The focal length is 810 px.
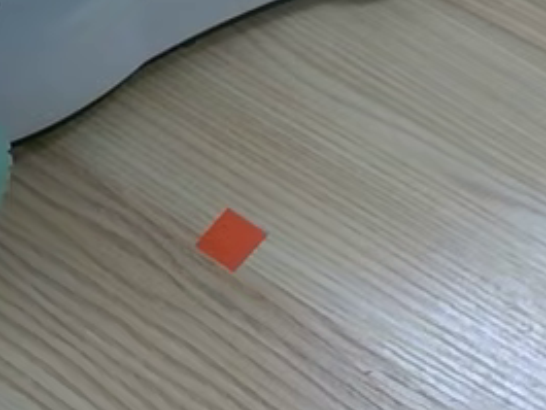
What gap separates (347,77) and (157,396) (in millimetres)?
150

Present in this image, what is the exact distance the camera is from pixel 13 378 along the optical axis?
0.935 ft

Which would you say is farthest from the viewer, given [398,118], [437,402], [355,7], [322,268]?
[355,7]

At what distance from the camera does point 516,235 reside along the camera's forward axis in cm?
31.2

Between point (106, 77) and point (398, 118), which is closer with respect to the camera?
point (106, 77)

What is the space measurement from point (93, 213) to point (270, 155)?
0.070 meters

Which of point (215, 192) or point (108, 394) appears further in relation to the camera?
point (215, 192)

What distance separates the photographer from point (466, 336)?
0.294m

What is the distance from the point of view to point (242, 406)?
0.924ft

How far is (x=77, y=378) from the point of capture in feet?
0.935

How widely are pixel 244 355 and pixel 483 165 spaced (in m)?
0.123

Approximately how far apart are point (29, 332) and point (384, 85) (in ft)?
0.552

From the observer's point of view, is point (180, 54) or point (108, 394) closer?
point (108, 394)

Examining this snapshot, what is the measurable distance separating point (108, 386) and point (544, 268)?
0.165 m

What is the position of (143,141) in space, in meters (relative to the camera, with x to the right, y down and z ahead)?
(-0.050, -0.026, 0.326)

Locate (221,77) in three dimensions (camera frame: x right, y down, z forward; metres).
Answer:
(-0.021, -0.054, 0.340)

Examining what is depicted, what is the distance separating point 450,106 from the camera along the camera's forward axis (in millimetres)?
338

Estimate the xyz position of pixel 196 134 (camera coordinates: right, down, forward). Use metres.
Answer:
(-0.030, -0.028, 0.328)

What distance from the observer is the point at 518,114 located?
33.7 cm

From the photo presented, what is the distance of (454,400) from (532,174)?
10.1 cm

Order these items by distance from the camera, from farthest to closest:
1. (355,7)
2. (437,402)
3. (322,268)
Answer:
(355,7), (322,268), (437,402)

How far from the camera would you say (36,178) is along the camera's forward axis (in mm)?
318

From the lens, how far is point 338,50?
34.8 centimetres
